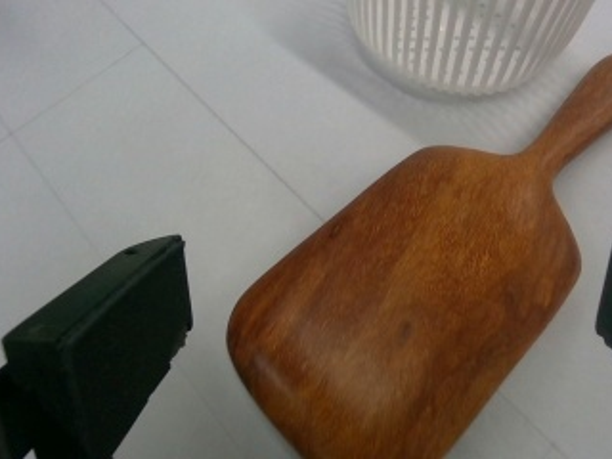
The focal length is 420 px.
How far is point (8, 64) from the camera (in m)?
0.259
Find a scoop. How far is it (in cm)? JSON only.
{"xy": [417, 306], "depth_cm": 13.6}
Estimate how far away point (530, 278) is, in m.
0.145
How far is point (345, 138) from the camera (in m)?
0.220
